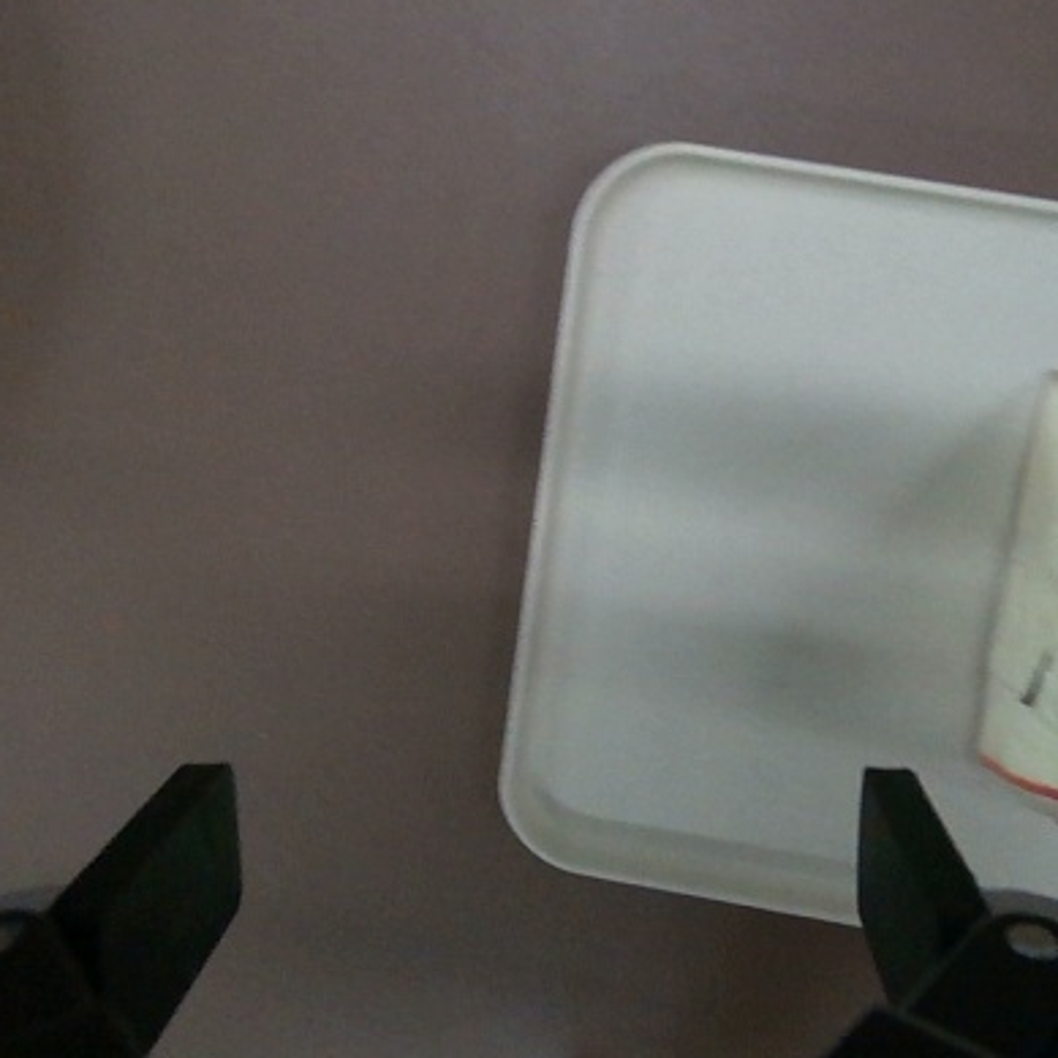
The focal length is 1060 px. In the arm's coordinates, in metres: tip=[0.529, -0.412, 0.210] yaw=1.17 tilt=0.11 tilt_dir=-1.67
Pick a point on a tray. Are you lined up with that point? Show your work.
Tray: pixel (790, 537)
Going straight down, the gripper lands at: (658, 473)
Offset right in the image ≈ 0.046 m
Offset up in the image ≈ -0.023 m
Image right, in the arm's axes = (cos(yaw), sin(yaw)) = (cos(1.17), sin(1.17)) = (0.390, 0.921)
Image up, in the arm's axes = (-sin(yaw), cos(yaw)) = (-0.921, 0.390)
Move = offset right × image right + offset up × image up = 0.046 × (0.390, 0.921) + (-0.023) × (-0.921, 0.390) = (0.039, 0.033) m
New position = tip + move = (0.529, -0.412) + (0.039, 0.033) = (0.568, -0.379) m
Length of the move = √(0.039² + 0.033²) = 0.051 m
Lined up (within 0.02 m)? 0.051 ≥ 0.02, so no
